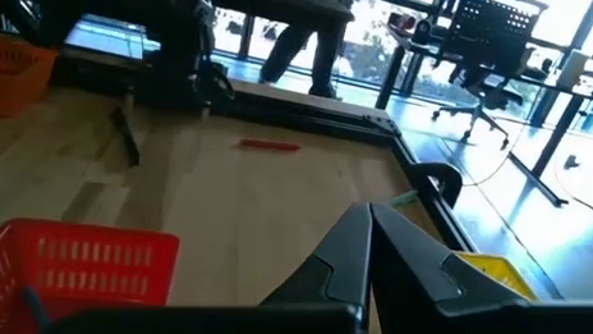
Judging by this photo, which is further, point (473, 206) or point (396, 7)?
point (396, 7)

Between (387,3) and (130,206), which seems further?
(387,3)

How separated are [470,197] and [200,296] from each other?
247.8 cm

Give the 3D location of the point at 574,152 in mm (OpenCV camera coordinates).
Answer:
(2710, -133, 3783)

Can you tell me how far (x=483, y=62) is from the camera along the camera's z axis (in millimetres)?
2252

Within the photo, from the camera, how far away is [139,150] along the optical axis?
517 millimetres

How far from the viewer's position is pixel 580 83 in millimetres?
2473

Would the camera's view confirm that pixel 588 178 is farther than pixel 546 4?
Yes

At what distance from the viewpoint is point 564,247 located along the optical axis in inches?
88.96

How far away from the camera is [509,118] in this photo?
3665 millimetres

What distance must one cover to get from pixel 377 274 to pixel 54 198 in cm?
40.4

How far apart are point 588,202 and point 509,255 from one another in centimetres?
131.0

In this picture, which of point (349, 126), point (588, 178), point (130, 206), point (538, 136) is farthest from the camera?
point (538, 136)

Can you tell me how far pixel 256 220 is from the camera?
45.3 centimetres

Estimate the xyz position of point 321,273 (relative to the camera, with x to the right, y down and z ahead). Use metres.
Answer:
(0.004, 0.017, 0.068)

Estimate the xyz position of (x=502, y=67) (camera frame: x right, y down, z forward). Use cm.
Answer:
(119.0, -57.3, 225.8)

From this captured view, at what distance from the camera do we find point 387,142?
70.7cm

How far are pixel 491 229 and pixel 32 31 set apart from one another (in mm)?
2271

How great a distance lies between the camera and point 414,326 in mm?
66

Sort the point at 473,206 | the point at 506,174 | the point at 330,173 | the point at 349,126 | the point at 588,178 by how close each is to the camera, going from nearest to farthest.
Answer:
the point at 330,173
the point at 349,126
the point at 473,206
the point at 506,174
the point at 588,178

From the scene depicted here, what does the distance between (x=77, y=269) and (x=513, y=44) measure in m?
2.46

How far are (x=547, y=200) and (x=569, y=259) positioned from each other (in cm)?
70.8

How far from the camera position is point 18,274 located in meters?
0.30
